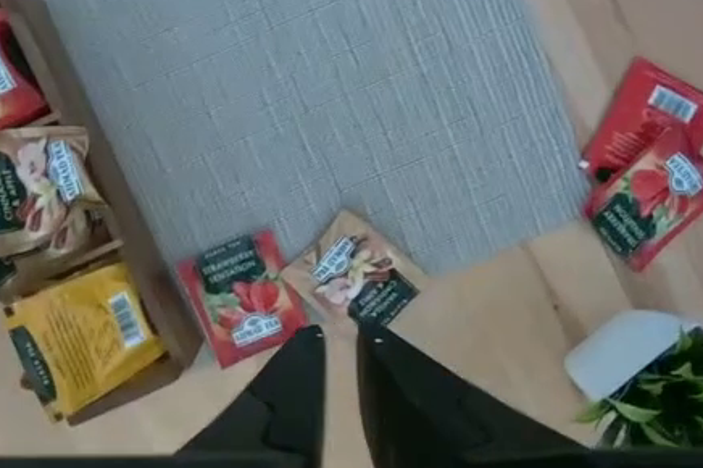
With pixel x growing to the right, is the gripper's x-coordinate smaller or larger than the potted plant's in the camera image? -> smaller
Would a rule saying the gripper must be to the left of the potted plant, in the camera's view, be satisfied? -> yes
